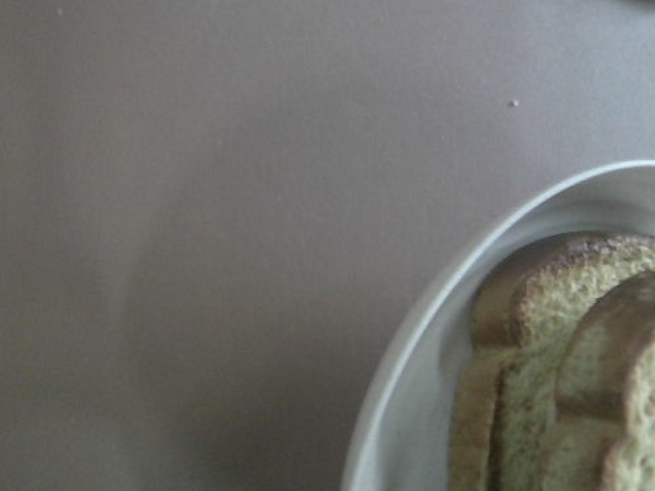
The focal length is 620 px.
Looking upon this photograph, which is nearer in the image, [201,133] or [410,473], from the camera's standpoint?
[410,473]

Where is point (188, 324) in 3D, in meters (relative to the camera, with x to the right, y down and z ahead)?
(-0.049, 0.028, 0.216)

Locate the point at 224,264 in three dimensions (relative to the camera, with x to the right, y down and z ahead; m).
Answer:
(-0.037, 0.007, 0.222)

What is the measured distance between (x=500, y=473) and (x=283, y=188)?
12.4 centimetres

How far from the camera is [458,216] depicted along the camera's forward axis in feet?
0.881

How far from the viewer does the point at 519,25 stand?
0.281 meters

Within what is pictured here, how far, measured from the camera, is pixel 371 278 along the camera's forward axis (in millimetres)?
250

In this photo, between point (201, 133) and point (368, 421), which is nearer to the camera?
point (368, 421)

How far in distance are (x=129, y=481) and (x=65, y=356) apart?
1.92 inches

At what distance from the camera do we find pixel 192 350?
217mm

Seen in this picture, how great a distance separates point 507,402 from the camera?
0.159m

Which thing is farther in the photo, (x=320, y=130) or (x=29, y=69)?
(x=320, y=130)

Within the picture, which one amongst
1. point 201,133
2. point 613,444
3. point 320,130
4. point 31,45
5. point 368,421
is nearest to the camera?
point 613,444

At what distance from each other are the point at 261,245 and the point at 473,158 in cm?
10.5

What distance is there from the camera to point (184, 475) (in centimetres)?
21.7

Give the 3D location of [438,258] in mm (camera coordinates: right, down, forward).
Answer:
(47, 6, 264)

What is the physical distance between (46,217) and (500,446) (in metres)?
0.151

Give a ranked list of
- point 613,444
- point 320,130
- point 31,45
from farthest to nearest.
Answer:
point 320,130, point 31,45, point 613,444

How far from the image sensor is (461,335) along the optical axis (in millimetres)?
176

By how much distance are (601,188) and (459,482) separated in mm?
99

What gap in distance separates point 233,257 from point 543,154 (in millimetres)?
156

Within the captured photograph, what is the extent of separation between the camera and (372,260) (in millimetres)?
250

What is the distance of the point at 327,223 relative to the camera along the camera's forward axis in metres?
0.240
